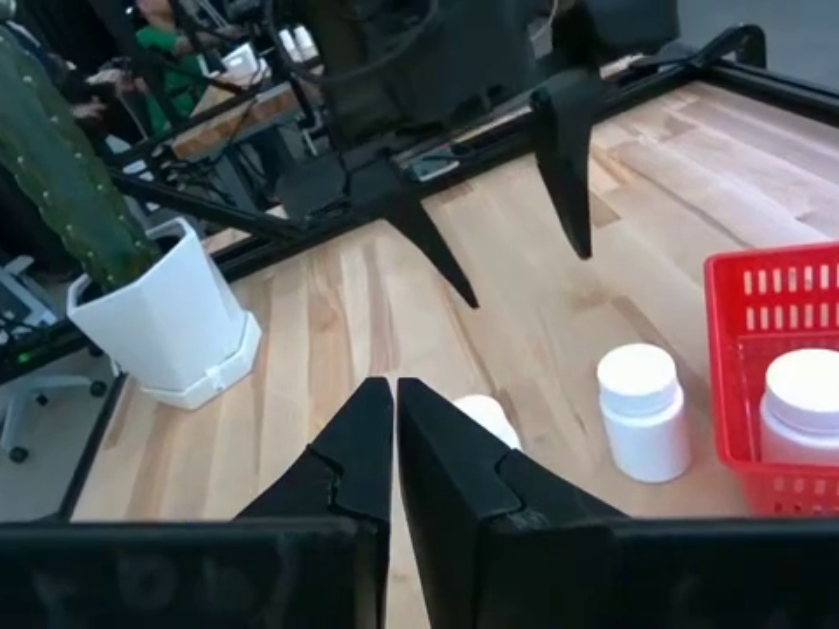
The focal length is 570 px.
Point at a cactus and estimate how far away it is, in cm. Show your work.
Pixel: (13, 103)
Opposite edges: (6, 167), (73, 119)
Apparent size = √((73 − 6)² + (167 − 119)²) = 82 px
Physical size ≈ 6.3 cm
Depth = focal length × physical size ÷ apparent size = 570 × 6.3 ÷ 82 = 43.8 cm
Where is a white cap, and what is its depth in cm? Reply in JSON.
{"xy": [820, 383], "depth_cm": 23.3}
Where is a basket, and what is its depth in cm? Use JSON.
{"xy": [817, 296], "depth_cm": 32.0}
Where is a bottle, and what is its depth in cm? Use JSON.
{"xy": [638, 383], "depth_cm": 27.4}
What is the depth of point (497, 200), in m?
0.62
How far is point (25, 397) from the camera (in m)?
2.69
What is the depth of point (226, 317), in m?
0.54
